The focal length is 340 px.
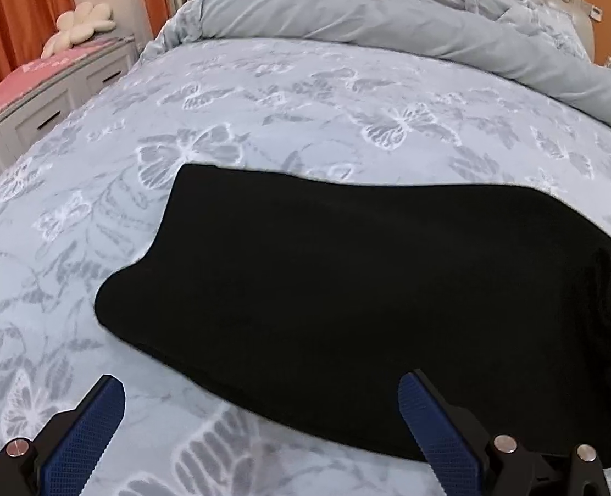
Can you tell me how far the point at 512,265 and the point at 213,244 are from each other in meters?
0.235

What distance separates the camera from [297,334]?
200 millimetres

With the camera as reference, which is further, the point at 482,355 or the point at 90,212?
the point at 90,212

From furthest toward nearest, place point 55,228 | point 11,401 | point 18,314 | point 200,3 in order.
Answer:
point 200,3, point 55,228, point 18,314, point 11,401

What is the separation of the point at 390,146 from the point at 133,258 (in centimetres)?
30.1

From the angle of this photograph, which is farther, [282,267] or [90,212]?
[90,212]

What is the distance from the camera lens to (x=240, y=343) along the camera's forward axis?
19.5 cm

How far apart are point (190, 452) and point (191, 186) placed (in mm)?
204

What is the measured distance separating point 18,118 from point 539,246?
163.9 cm

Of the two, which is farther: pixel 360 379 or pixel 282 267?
pixel 282 267

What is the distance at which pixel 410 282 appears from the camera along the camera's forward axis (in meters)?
0.224

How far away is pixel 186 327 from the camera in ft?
0.623

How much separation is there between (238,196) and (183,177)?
55mm

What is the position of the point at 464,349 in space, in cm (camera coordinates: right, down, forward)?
(10.4, 6.2, 19.5)

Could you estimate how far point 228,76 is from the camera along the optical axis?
1.864ft

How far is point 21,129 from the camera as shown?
0.985 meters

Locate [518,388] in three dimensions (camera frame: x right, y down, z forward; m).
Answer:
(0.144, 0.086, 0.177)

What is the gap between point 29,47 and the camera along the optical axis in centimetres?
127.6

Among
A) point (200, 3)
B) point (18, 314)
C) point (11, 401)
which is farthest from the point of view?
point (200, 3)

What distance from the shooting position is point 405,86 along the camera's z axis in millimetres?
544

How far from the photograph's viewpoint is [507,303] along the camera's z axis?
21.6 centimetres

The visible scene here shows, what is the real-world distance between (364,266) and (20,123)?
151.6 centimetres

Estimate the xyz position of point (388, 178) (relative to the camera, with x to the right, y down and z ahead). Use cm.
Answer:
(8.5, -7.1, 33.3)
